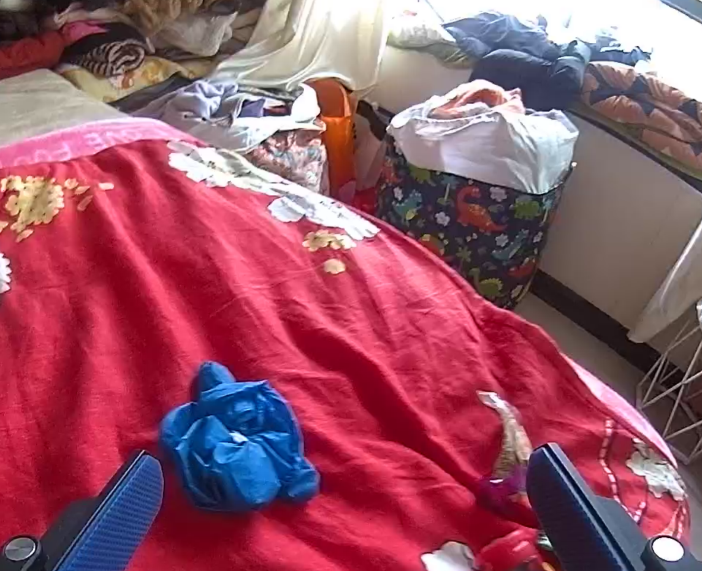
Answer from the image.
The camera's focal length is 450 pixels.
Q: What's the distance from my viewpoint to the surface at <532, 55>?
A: About 1268 millimetres
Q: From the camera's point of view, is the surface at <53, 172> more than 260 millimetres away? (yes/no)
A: Yes
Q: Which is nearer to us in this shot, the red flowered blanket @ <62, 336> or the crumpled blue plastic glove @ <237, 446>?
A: The crumpled blue plastic glove
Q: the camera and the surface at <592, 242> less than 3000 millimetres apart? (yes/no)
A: Yes
